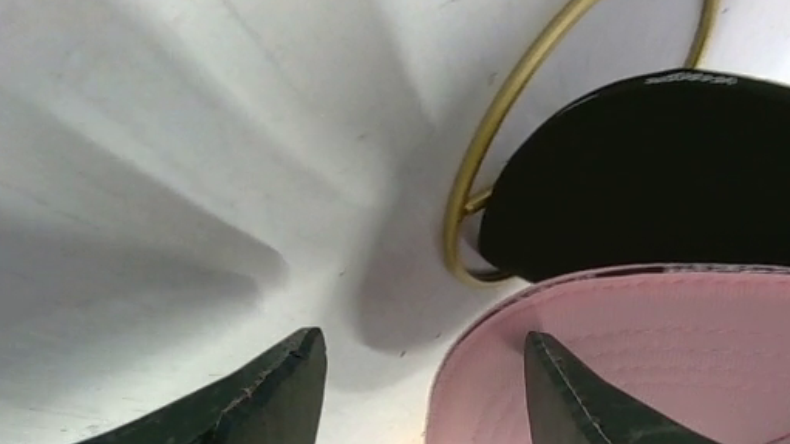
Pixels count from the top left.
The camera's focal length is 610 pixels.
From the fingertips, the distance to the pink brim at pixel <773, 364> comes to 0.081 metres.
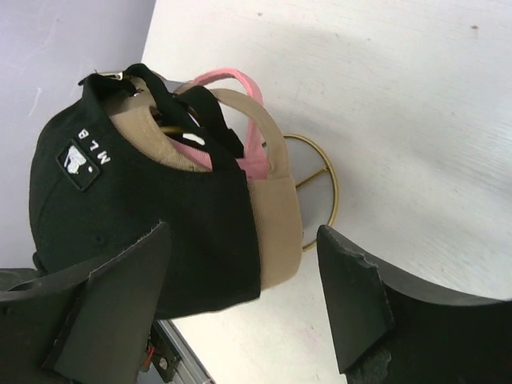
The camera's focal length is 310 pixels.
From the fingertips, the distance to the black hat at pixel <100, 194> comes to 0.092 metres.
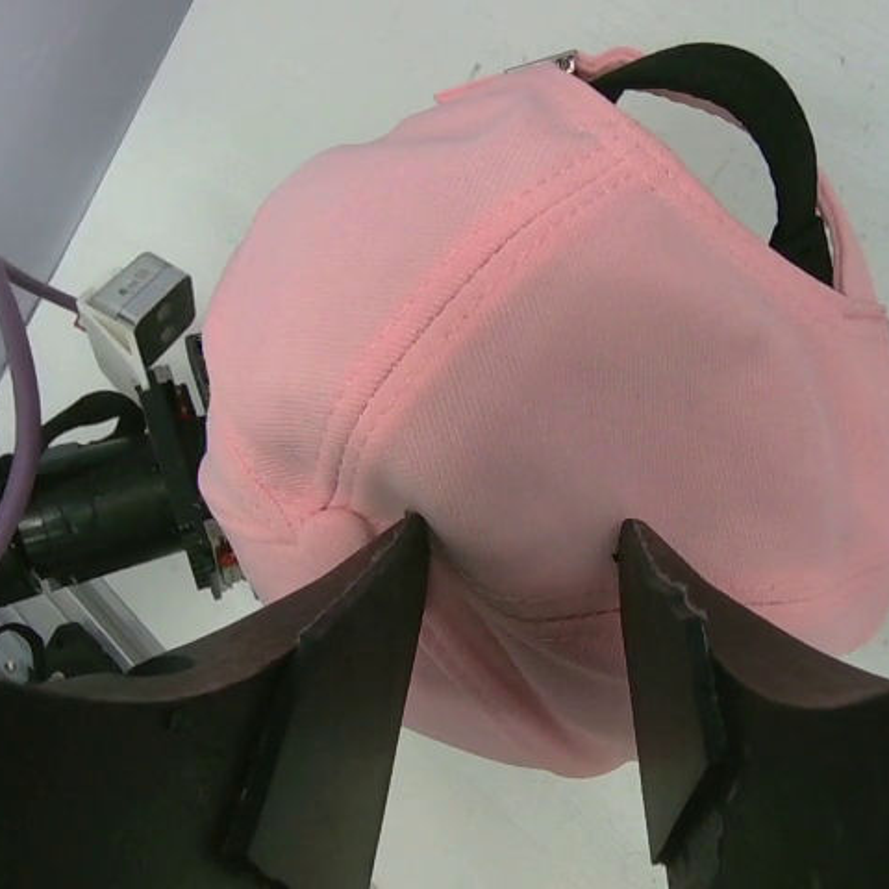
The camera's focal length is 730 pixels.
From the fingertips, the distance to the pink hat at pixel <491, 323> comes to 0.044 metres.
